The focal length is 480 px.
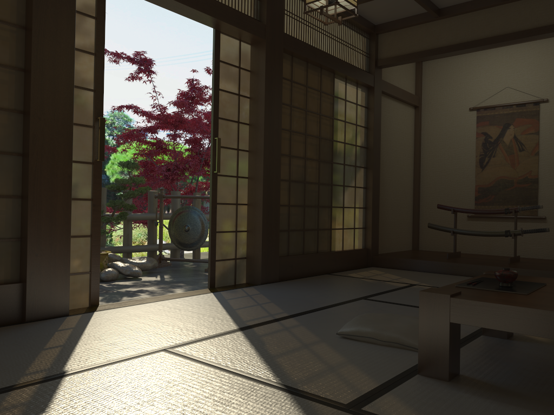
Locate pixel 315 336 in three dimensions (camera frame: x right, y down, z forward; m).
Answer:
(0.21, 0.69, 2.58)

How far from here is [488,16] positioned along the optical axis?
203 inches

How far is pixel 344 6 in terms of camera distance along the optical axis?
2.83 meters

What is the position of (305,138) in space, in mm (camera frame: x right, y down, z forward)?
(301, -718, 4991)

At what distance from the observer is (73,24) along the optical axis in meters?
2.97

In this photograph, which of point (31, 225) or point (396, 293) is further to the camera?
point (396, 293)

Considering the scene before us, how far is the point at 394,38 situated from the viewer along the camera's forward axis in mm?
5849

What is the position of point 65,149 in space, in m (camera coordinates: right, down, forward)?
(-1.30, -0.35, 2.94)

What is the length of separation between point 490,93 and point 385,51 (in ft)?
5.41

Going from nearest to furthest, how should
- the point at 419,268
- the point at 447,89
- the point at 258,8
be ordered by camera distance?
the point at 258,8, the point at 419,268, the point at 447,89

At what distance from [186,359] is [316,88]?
366 centimetres

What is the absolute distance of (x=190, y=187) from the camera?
8774 mm

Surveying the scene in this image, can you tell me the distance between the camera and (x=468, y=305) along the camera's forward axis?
1878 mm

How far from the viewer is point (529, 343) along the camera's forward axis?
8.26 ft

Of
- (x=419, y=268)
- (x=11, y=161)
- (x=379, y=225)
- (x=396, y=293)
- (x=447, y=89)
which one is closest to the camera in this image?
(x=11, y=161)

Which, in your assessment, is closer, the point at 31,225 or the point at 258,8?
the point at 31,225

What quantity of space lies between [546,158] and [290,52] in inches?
142

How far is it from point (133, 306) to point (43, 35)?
1789mm

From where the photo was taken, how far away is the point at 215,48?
4.14m

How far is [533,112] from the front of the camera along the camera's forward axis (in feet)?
19.9

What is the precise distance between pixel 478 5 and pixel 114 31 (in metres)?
7.50

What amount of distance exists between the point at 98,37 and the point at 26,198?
1.25 metres

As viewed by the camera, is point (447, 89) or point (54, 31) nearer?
point (54, 31)
